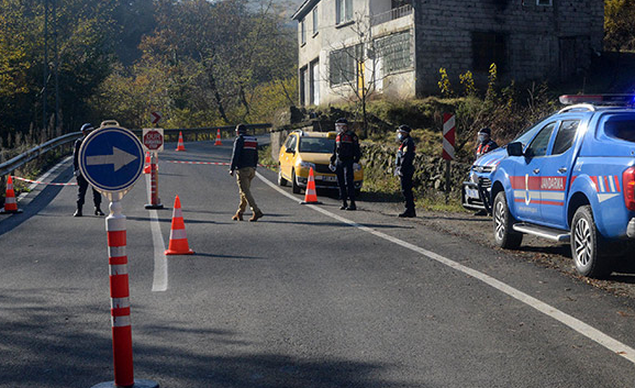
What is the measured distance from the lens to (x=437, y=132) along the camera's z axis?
2944 cm

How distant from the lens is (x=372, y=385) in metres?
5.05

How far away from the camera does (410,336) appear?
627 centimetres

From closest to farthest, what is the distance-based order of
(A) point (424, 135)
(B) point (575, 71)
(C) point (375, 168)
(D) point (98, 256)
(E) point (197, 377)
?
(E) point (197, 377), (D) point (98, 256), (C) point (375, 168), (A) point (424, 135), (B) point (575, 71)

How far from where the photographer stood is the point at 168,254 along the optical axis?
423 inches

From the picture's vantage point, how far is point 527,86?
35.8 meters

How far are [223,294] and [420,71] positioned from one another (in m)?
28.0

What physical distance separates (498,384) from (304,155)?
16.2 metres

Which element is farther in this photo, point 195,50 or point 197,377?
point 195,50

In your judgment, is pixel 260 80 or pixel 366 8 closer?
pixel 366 8

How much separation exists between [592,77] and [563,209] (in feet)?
97.1

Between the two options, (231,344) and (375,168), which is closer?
(231,344)

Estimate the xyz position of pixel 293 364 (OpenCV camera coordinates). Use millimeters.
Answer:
(-165, 1182, 5526)

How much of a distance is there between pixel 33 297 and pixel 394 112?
2503cm

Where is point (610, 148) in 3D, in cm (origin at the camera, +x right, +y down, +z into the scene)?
(312, -48, 854)

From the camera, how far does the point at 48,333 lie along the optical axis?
6.43m

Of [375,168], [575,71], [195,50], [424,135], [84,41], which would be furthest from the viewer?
[195,50]

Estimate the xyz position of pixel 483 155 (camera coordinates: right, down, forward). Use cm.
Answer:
(301, -70, 1446)

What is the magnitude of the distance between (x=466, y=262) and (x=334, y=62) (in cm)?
3290

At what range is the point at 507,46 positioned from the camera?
119 feet

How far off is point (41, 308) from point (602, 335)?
493 cm

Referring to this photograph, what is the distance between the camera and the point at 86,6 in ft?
249

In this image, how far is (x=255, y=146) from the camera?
1505cm
